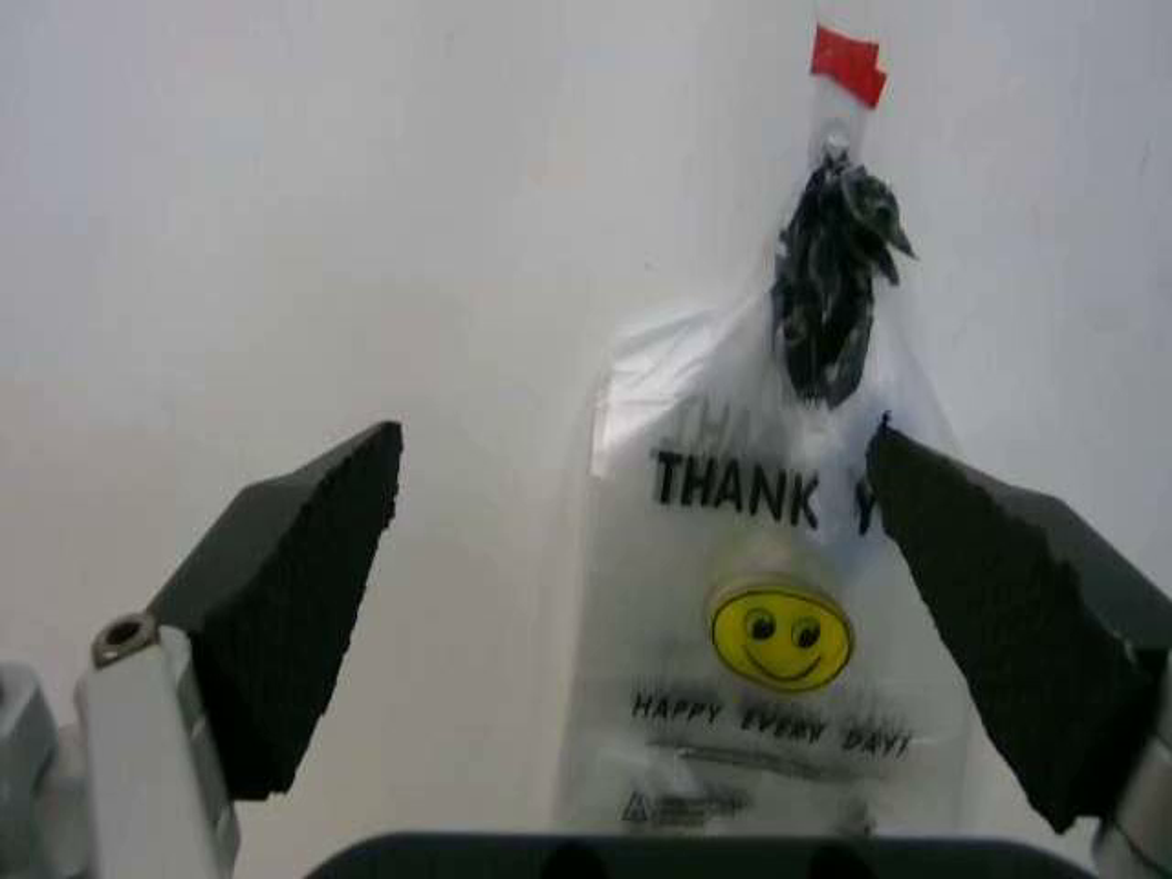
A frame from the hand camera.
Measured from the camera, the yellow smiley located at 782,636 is 17.6 in away.
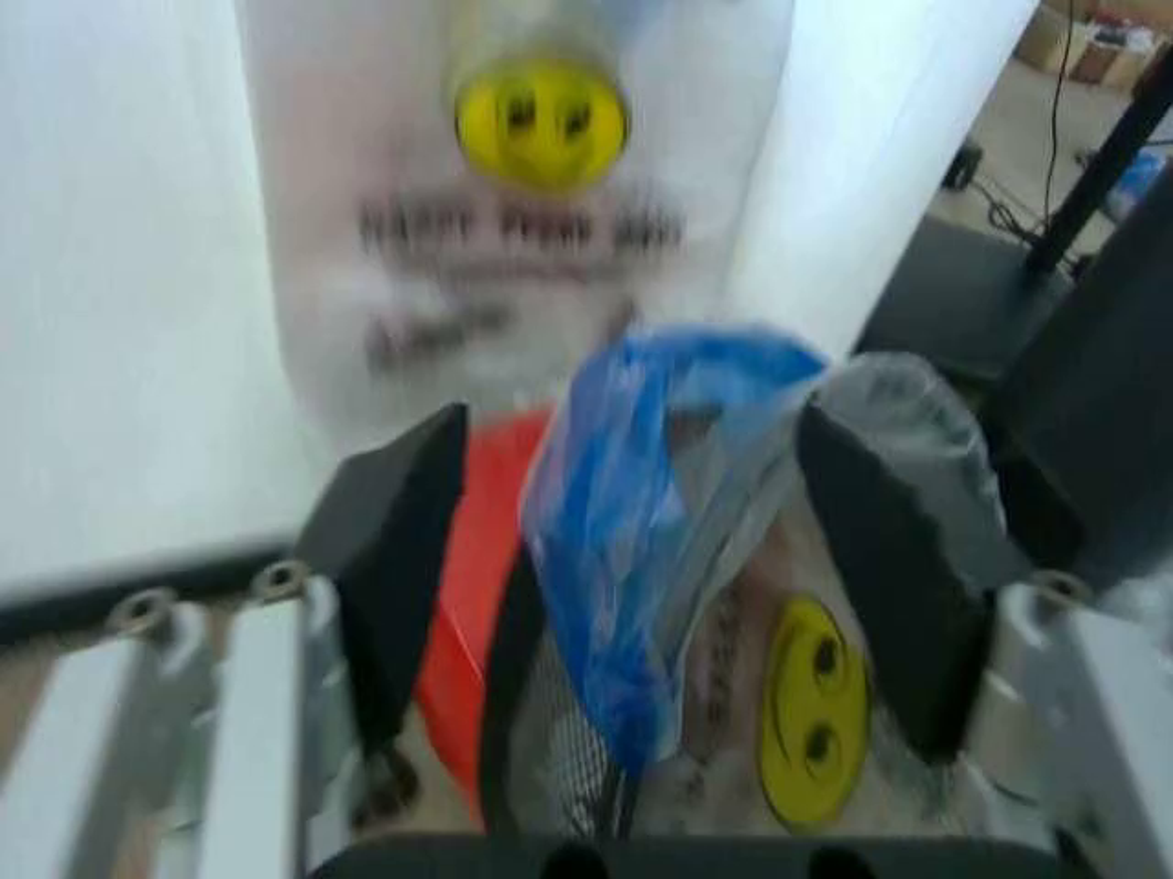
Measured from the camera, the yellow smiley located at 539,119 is 13.8 in away.
